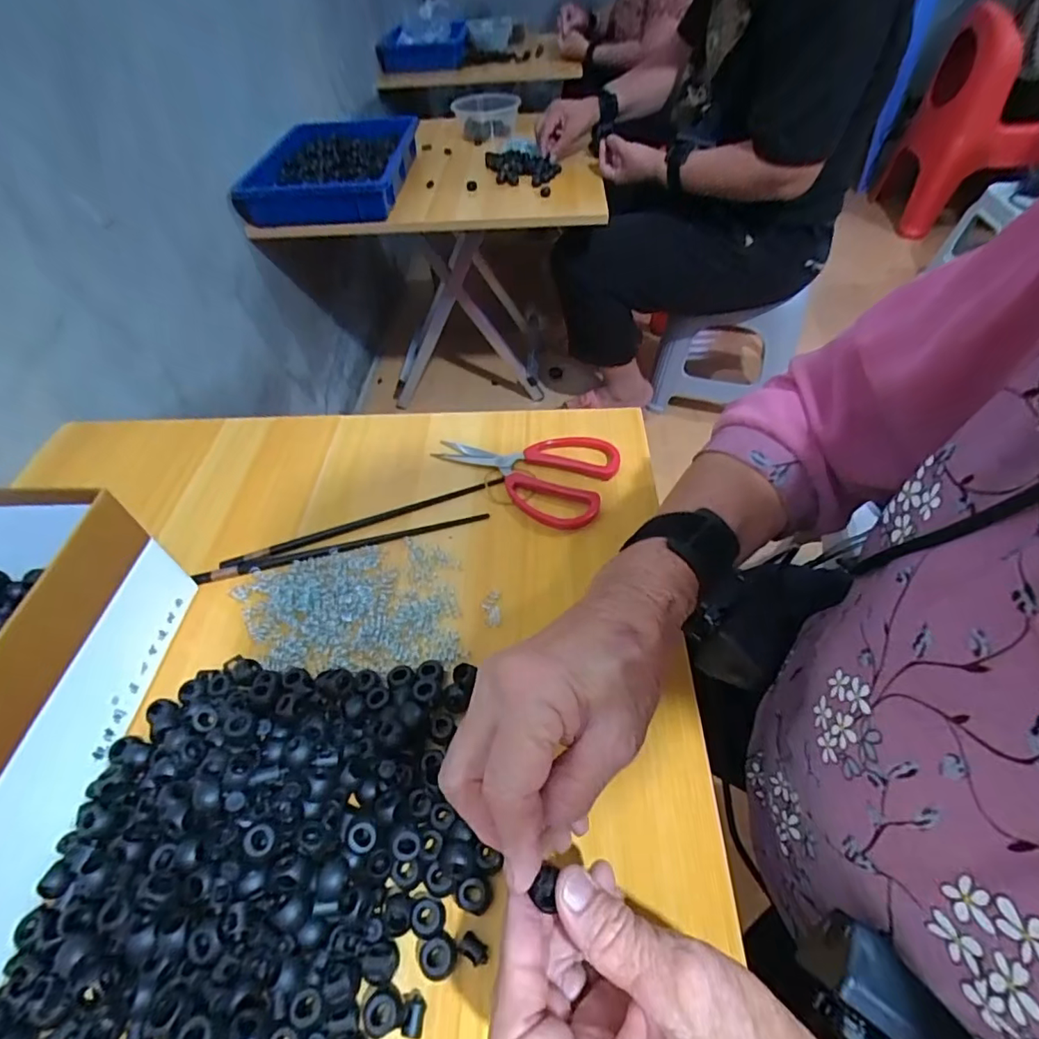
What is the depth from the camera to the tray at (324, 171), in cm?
94.2
